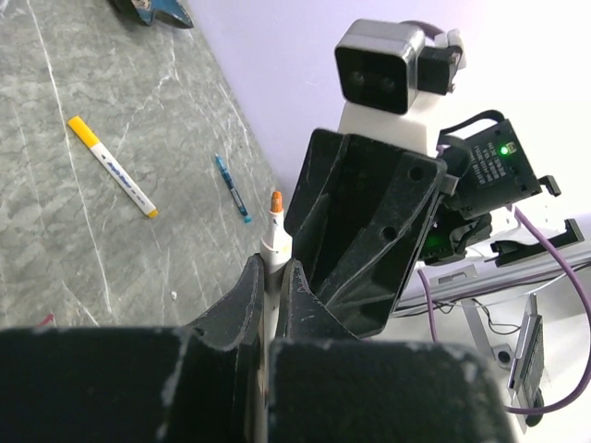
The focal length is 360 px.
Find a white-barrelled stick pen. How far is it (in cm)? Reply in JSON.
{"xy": [77, 125], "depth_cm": 34.7}
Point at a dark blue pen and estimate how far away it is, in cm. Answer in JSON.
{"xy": [223, 168], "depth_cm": 57.5}
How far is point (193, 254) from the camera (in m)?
0.445
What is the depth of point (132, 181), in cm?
38.2
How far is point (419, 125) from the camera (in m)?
0.195
